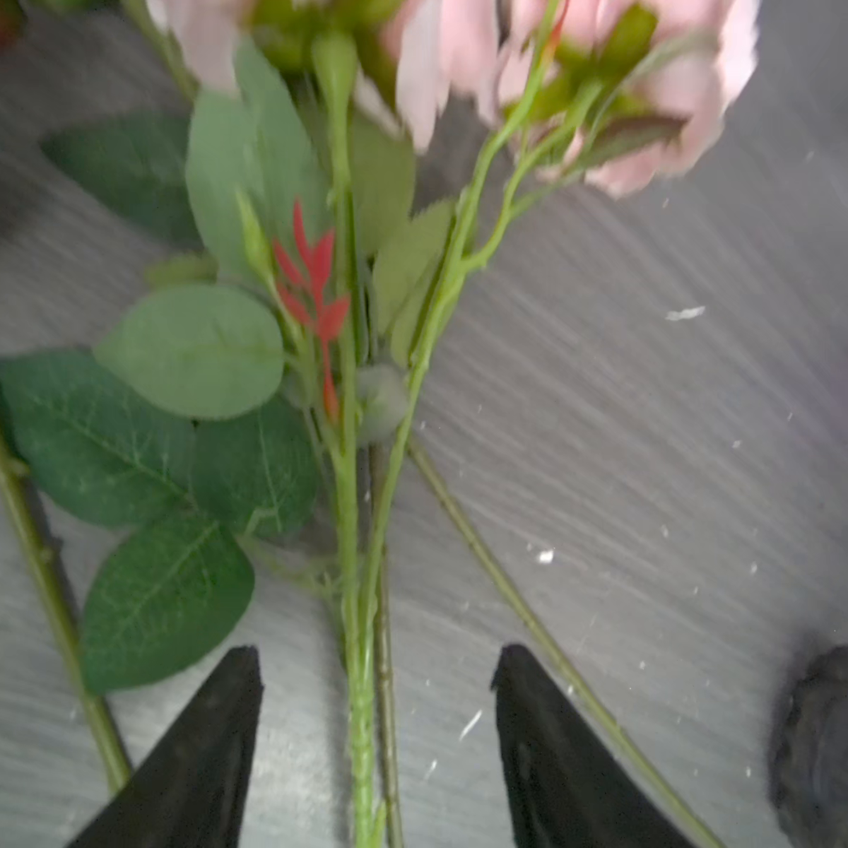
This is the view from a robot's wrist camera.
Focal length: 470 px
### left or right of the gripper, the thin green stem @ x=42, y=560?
Left.

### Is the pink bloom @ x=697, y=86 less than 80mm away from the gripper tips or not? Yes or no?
No.

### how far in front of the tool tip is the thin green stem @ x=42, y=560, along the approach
Approx. 2.4cm.

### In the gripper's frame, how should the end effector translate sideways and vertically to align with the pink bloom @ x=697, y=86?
Right: 9.1cm / up: 10.3cm.

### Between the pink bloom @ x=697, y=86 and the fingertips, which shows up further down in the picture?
The fingertips.

